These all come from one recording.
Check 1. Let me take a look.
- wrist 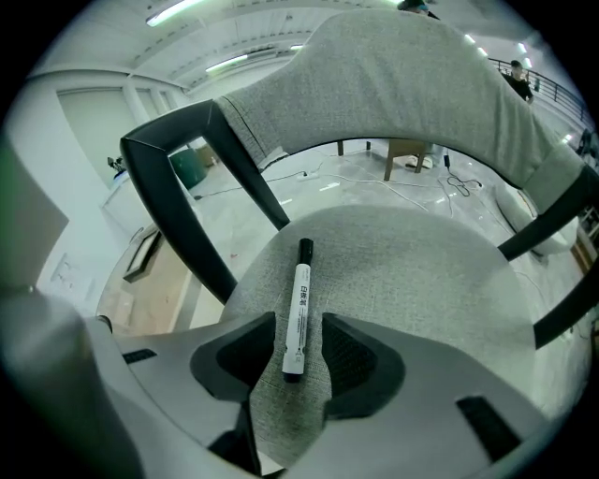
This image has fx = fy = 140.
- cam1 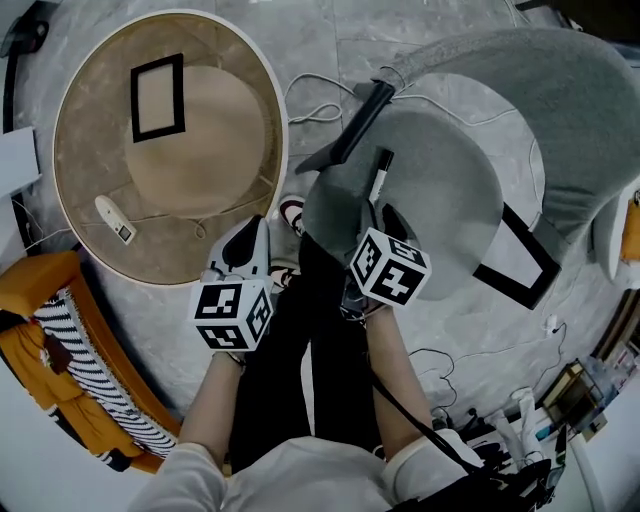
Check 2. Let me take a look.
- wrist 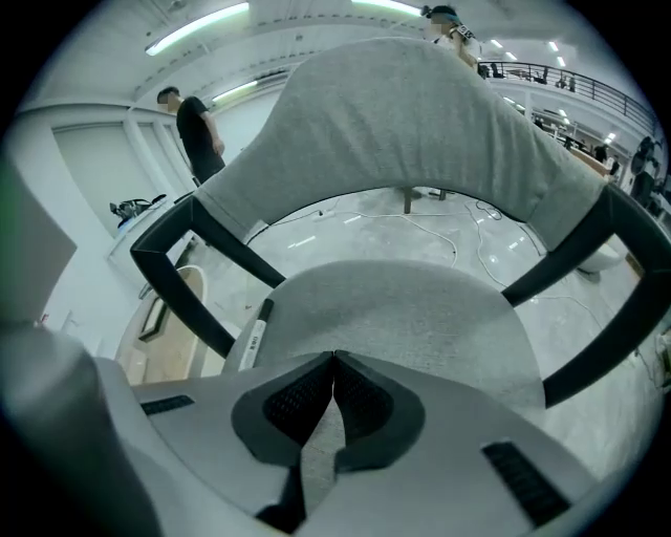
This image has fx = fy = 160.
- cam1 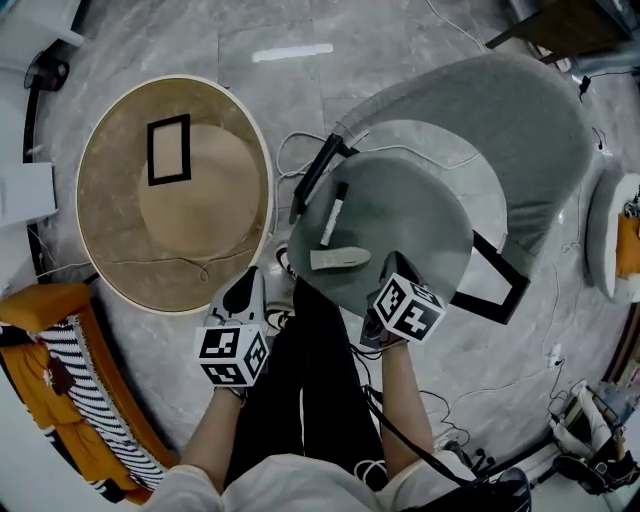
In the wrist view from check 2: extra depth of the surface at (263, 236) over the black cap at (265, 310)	46.0 inches
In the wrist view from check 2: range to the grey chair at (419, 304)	7.7 inches
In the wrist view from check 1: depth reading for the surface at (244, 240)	35.4 inches
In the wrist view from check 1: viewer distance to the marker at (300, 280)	5.3 inches
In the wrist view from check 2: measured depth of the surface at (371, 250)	36.9 inches
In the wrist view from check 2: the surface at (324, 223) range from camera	49.8 inches
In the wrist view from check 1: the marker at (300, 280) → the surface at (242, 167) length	6.2 inches
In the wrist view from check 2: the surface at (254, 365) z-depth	7.0 inches
